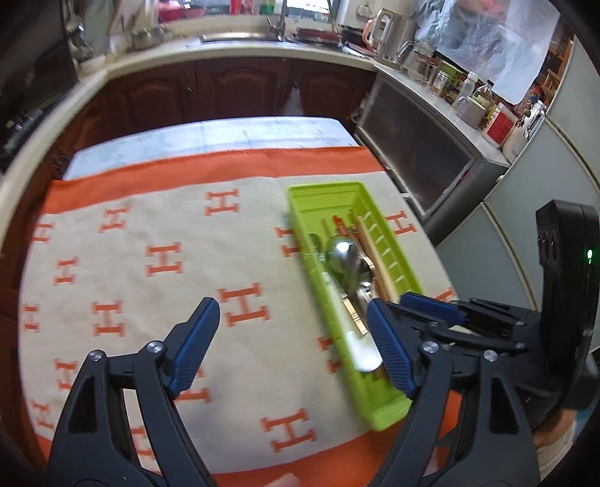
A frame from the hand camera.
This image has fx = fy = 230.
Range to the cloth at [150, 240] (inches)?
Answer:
9.8 inches
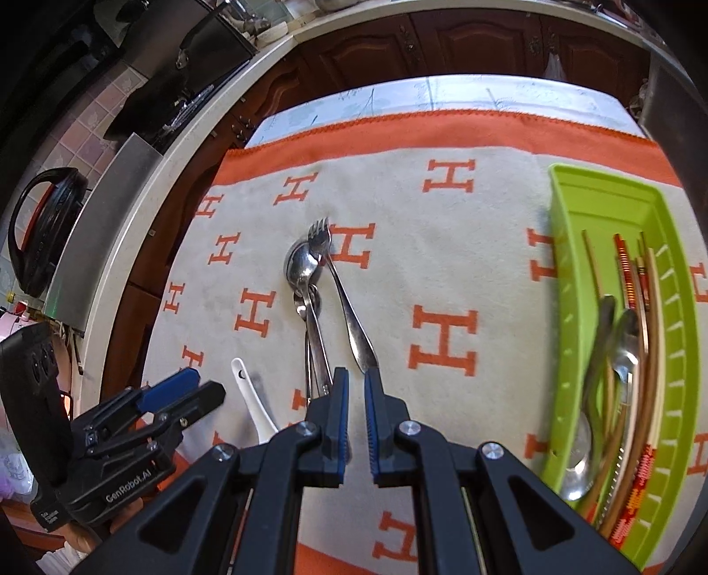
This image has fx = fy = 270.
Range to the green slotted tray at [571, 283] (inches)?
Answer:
4.6 inches
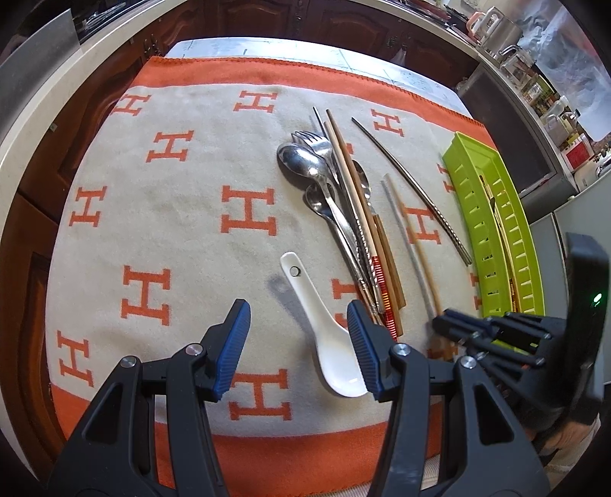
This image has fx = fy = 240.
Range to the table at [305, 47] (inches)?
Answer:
12.8 inches
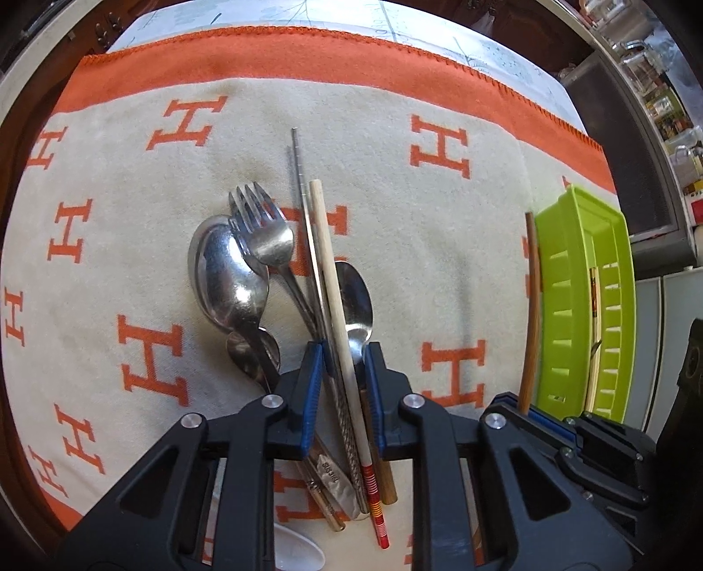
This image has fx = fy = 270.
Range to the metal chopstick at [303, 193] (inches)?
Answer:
5.2 inches
